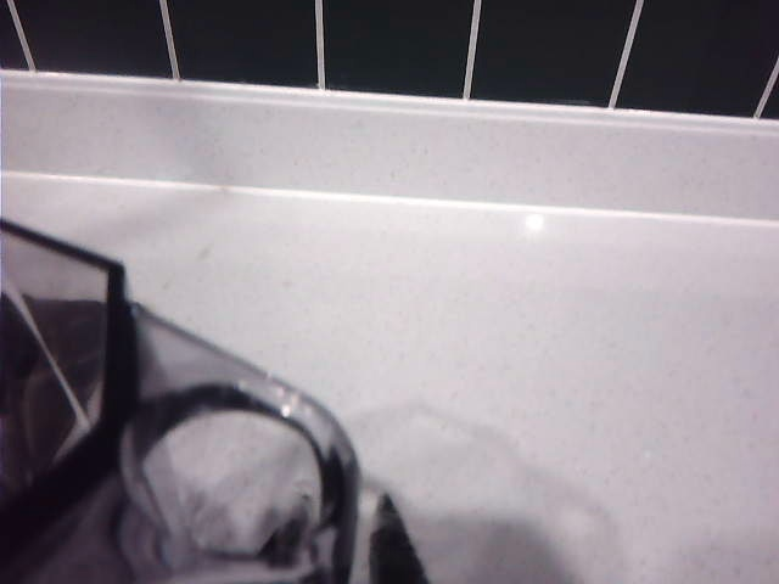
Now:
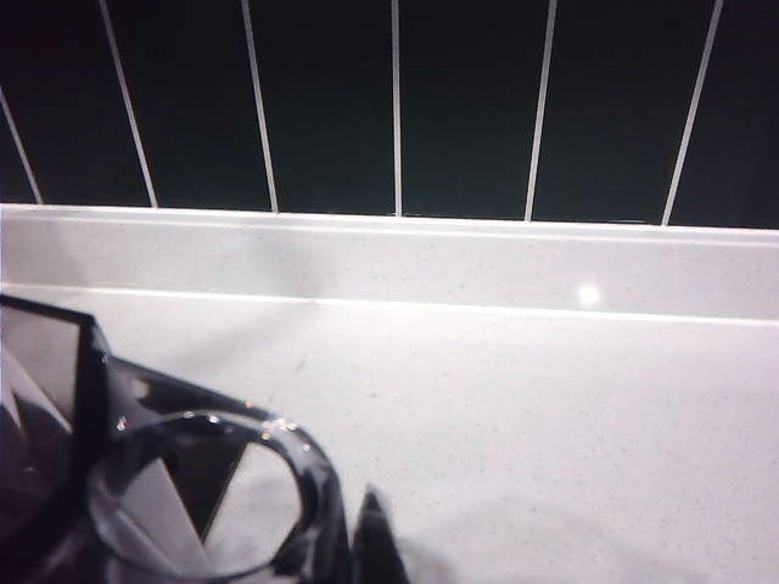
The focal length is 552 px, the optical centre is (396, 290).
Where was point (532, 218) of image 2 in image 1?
[471, 96]
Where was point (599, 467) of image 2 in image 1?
[527, 355]
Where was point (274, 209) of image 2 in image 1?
[175, 75]
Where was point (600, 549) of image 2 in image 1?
[523, 434]
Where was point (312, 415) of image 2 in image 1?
[214, 302]
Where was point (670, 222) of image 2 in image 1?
[617, 104]
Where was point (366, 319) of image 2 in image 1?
[286, 208]
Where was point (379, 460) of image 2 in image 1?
[287, 349]
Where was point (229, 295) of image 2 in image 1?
[126, 179]
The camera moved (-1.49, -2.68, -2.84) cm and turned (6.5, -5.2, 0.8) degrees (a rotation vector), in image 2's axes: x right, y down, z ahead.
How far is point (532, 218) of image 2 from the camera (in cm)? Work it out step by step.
Match in image 1: (471, 96)
Lens distortion: small
With the camera's turn undone = (471, 96) rotated by (-6.5, 5.2, -0.8) degrees = (517, 160)
Parallax in y = 160 − 218 = -58 px
Pixels from centre = 160 − 290 = -130 px
Depth = (focal length × move down − pixels from centre × move ahead) ÷ parallax = (552 × (-2.68) − (-130) × (-2.84)) ÷ (-58) = (-1479.36 − 369.2) ÷ (-58) = -1848.56 ÷ (-58) = 31.9 cm
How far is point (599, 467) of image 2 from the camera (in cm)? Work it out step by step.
Match in image 1: (527, 355)
Lens distortion: small
With the camera's turn undone = (527, 355) rotated by (-6.5, 5.2, -0.8) degrees = (586, 420)
Parallax in y = 420 − 467 = -47 px
Pixels from centre = 420 − 290 = 130 px
Depth = (focal length × move down − pixels from centre × move ahead) ÷ parallax = (552 × (-2.68) − 130 × (-2.84)) ÷ (-47) = (-1479.36 − (-369.2)) ÷ (-47) = -1110.16 ÷ (-47) = 23.6 cm
